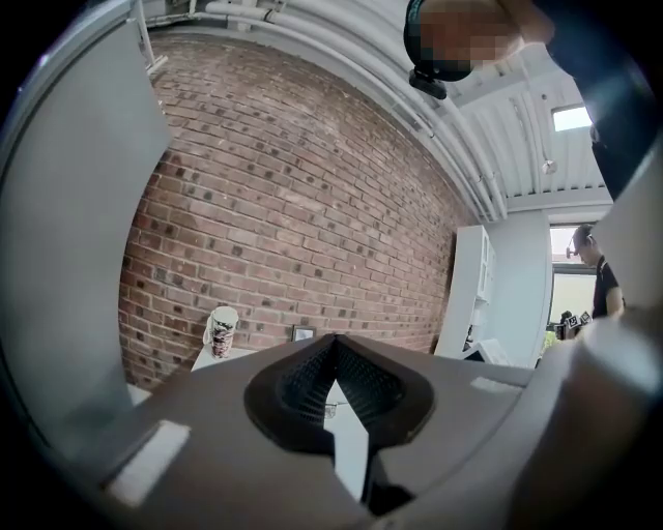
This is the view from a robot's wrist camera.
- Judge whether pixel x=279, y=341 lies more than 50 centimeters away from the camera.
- yes
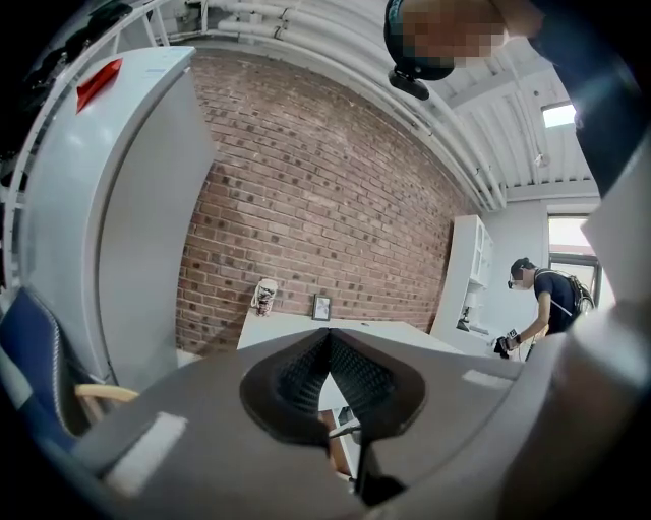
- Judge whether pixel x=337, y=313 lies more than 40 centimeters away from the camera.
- yes
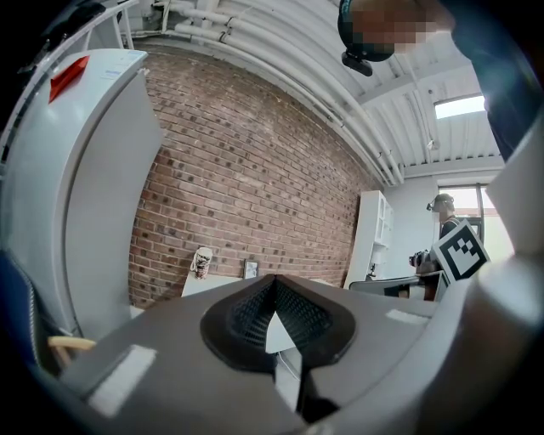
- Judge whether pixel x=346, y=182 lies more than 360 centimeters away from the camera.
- no
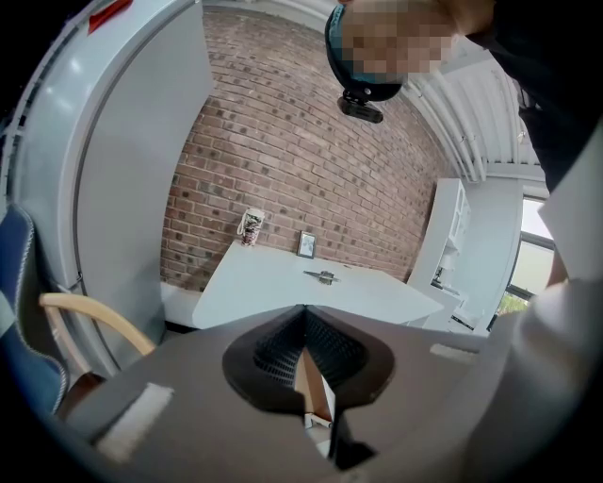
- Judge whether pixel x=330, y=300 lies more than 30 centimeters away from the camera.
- yes
